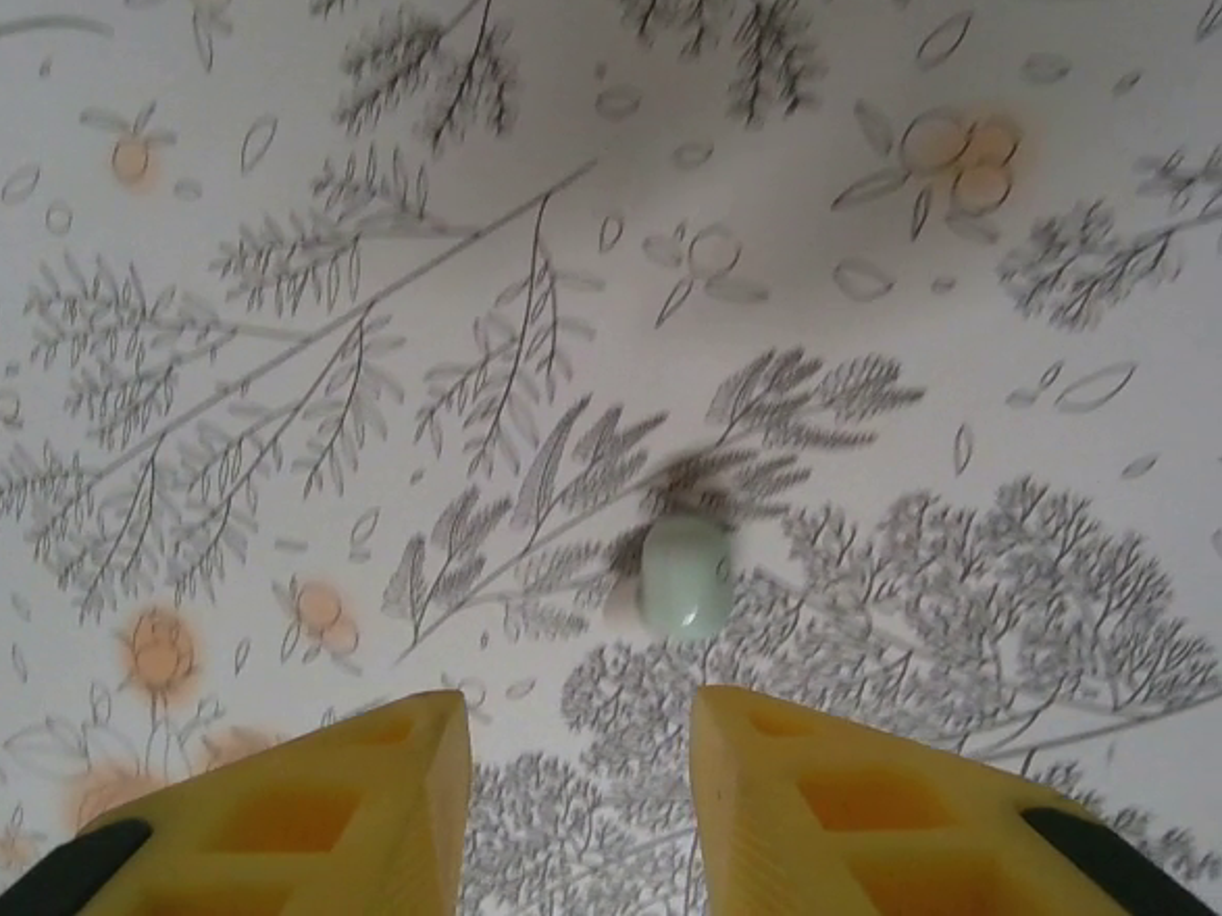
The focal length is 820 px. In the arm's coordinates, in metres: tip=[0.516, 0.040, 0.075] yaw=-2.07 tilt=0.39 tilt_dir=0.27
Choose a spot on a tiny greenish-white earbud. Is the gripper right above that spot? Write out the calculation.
Tiny greenish-white earbud: at (685, 579)
Spot straight below the gripper: (651, 586)
Offset right in the image ≈ 0.006 m
Offset up in the image ≈ 0.002 m
Image right, in the arm's axes = (cos(yaw), sin(yaw)) = (cos(-2.07), sin(-2.07)) = (-0.479, -0.878)
Image up, in the arm's axes = (-sin(yaw), cos(yaw)) = (0.878, -0.479)
Move = offset right × image right + offset up × image up = 0.006 × (-0.479, -0.878) + 0.002 × (0.878, -0.479) = (-0.001, -0.006) m
New position = tip + move = (0.516, 0.040) + (-0.001, -0.006) = (0.515, 0.034) m
Distance to move = √((-0.001)² + (-0.006)²) = 0.006 m
Lined up (within 0.02 m)? 0.006 < 0.02, so yes
